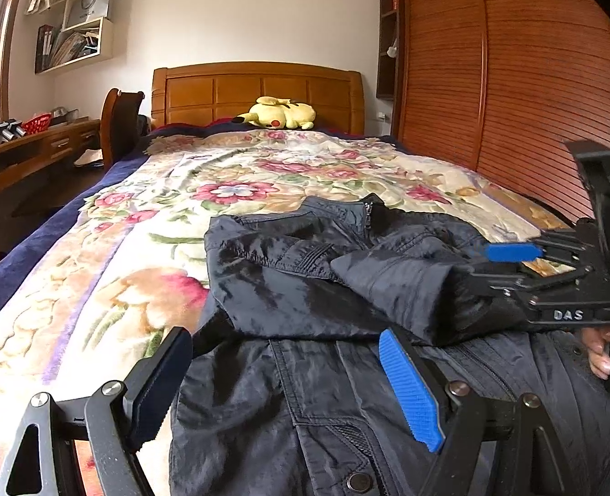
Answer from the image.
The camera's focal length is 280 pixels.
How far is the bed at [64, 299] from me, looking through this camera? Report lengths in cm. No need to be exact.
26cm.
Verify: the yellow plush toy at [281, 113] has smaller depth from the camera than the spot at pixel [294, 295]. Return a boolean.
False
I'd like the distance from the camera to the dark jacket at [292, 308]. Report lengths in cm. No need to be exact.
27cm.
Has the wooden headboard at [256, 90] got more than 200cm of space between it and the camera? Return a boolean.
False
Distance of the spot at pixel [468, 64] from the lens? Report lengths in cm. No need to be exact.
97cm.
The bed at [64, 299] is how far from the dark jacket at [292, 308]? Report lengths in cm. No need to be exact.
30cm.
